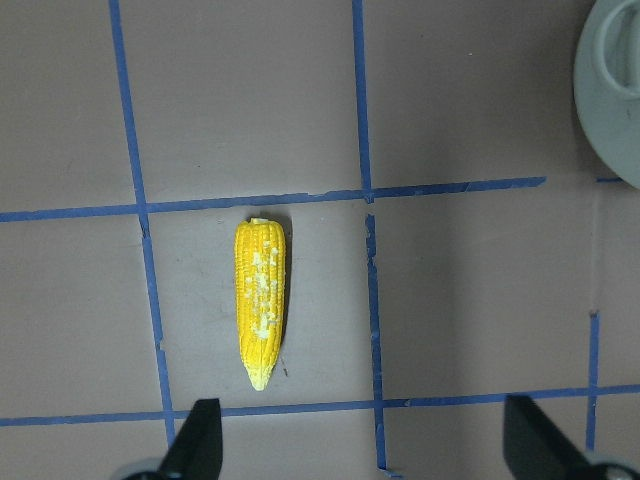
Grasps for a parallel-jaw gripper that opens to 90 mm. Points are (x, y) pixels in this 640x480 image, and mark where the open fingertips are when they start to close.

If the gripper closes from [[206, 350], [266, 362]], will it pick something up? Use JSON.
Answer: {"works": false, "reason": "finger_hits_object"}

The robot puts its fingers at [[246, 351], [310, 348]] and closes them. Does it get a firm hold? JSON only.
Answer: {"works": false, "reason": "off_balance"}

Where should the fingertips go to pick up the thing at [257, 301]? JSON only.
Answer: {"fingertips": [[230, 304], [295, 304]]}

